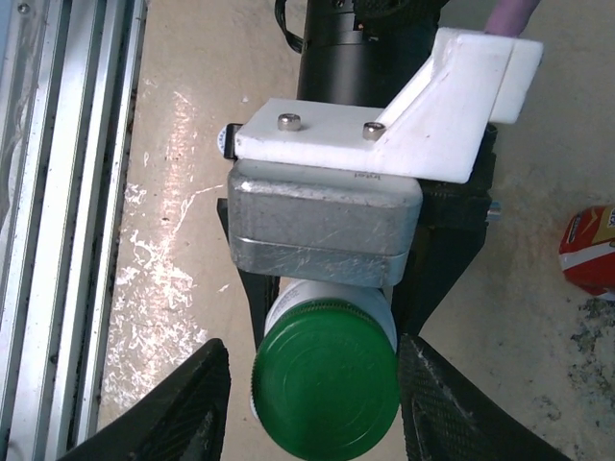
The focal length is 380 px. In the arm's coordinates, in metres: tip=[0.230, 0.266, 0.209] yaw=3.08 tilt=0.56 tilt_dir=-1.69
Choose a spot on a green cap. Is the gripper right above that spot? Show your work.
Green cap: at (325, 393)
Spot straight below the gripper: (313, 356)
Gap right in the picture: about 0.003 m
Gap up in the picture: about -0.009 m
Picture right, in the arm's axes = (cos(yaw), sin(yaw)) = (cos(3.08), sin(3.08)) = (-0.998, 0.062)
Picture up, in the arm's axes = (-sin(yaw), cos(yaw)) = (-0.062, -0.998)
Move = gap right * picture right + gap up * picture up = 0.003 * (-0.998, 0.062) + (-0.009) * (-0.062, -0.998) = (-0.002, 0.009) m
New position = tip + move = (0.230, 0.266) + (-0.002, 0.009) = (0.228, 0.275) m
Distance to move = sqrt((-0.002)^2 + 0.009^2) = 0.009 m
Lined up (within 0.02 m)? 0.009 < 0.02, so yes
